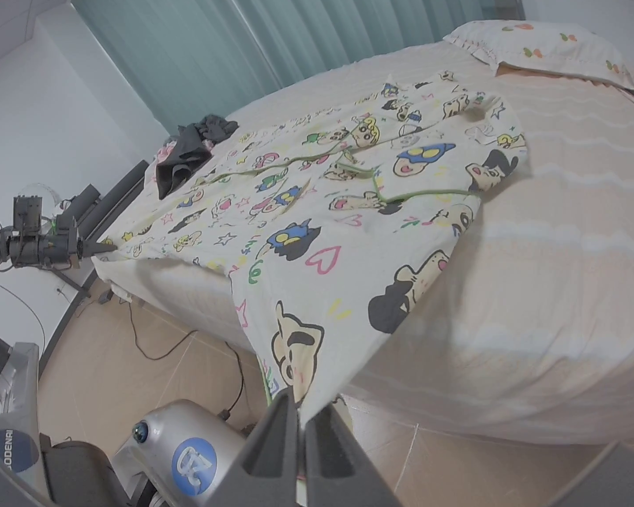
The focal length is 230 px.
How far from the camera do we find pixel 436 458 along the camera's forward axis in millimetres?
329

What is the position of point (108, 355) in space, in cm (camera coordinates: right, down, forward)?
(-116.1, 56.1, 89.3)

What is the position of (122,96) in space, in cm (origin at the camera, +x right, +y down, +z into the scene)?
(-209.6, -181.7, 172.5)

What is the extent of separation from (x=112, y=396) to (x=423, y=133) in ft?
4.609

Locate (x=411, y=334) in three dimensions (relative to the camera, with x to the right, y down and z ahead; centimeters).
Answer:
(6.3, 5.2, 13.9)

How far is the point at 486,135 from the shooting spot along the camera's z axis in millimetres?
212

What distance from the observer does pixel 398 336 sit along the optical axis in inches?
5.72

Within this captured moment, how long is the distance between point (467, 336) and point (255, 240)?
6.92 inches

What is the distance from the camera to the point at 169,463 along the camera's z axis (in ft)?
0.767

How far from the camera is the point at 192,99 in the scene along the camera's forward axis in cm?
184.4

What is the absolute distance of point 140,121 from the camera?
1973 mm

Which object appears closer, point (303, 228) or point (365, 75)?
point (303, 228)

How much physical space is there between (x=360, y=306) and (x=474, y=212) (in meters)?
0.111

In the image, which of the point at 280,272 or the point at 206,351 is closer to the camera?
the point at 280,272

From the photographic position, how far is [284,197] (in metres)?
0.257

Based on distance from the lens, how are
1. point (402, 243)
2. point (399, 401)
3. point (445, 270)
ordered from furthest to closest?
1. point (399, 401)
2. point (445, 270)
3. point (402, 243)

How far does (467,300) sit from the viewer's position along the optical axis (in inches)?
5.06

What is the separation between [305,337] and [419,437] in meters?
0.496

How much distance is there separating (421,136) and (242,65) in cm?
197.5

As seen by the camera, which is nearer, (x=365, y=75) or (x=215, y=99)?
(x=365, y=75)

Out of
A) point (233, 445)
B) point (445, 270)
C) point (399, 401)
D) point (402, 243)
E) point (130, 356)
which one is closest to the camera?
point (402, 243)

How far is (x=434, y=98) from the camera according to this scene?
26.7 centimetres

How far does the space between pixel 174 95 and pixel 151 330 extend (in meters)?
2.323
